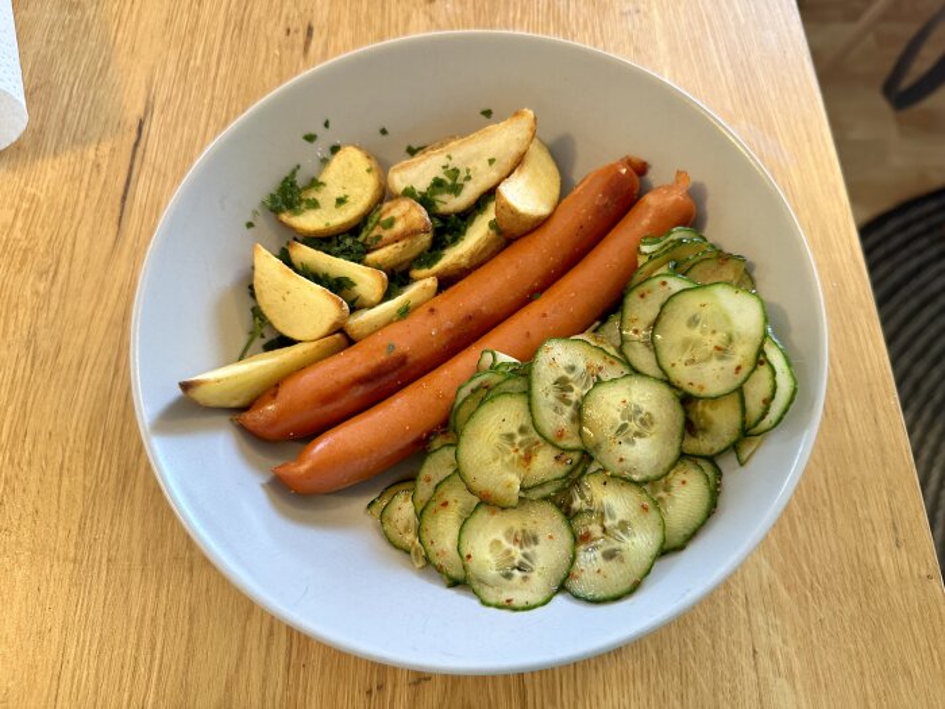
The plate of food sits 43 cm from the camera.
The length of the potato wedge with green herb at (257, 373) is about 6 cm.
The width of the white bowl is 25 cm.
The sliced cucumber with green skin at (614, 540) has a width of 4 cm.
